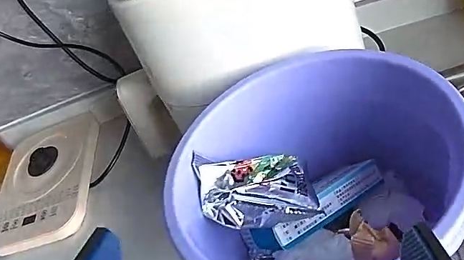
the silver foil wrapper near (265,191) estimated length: 7.5 cm.
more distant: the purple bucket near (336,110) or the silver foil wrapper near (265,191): The purple bucket.
